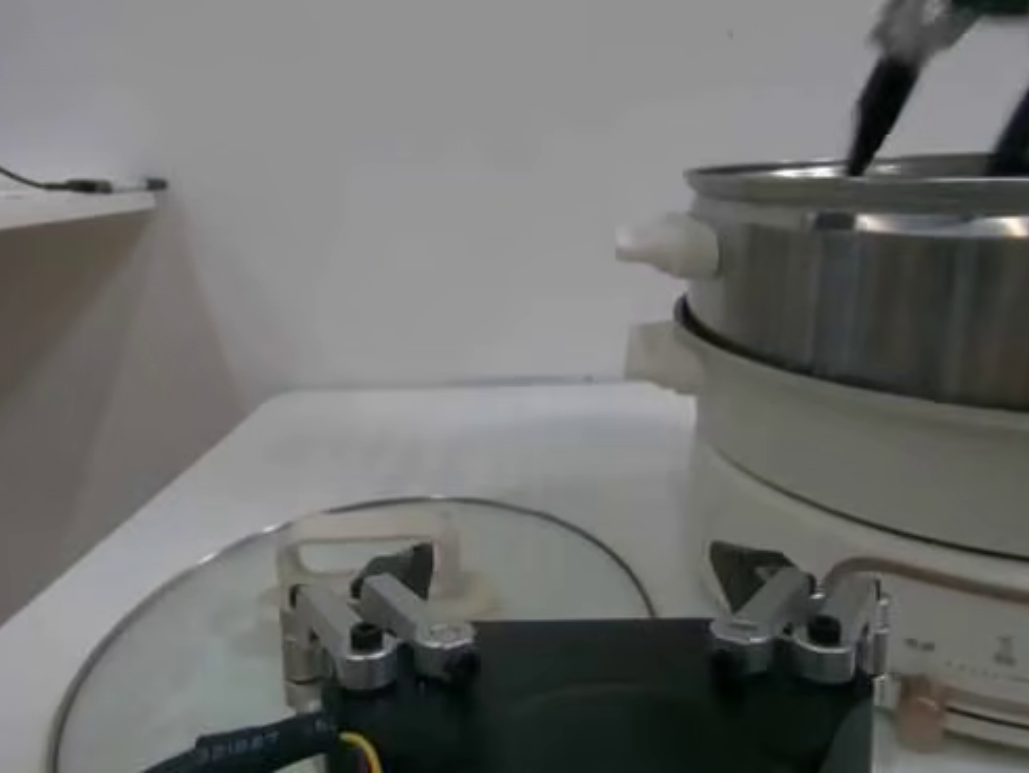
how big is the white side handle at (673, 242) lengthwise About 4.5 cm.
Need depth of the white side handle at (673, 242) from the camera. About 31.2 cm.
